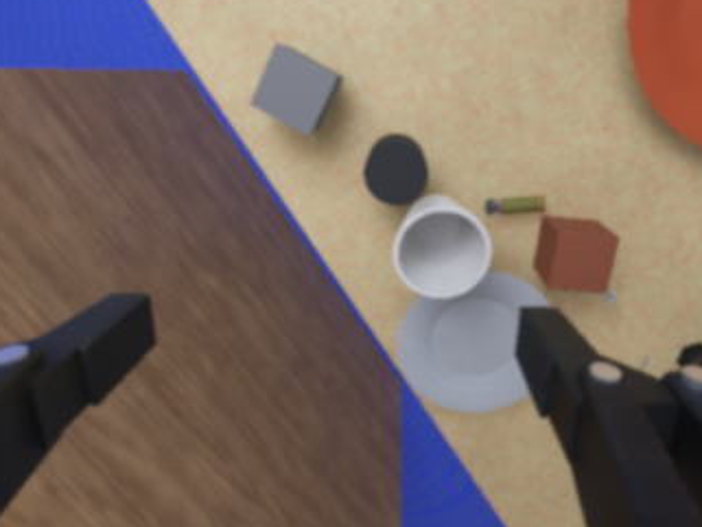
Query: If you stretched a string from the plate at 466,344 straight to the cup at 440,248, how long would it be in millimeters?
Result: 106 millimeters
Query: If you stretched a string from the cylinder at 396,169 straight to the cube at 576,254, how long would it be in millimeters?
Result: 161 millimeters
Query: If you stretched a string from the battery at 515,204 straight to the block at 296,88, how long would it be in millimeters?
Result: 202 millimeters
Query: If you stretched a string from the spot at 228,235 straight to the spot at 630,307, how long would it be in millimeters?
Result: 757 millimeters
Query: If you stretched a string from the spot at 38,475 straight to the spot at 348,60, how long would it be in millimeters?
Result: 459 millimeters
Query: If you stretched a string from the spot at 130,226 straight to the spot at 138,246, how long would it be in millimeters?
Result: 33 millimeters
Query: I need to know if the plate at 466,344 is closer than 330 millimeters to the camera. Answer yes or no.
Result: No
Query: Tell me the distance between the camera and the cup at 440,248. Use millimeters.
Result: 420 millimeters
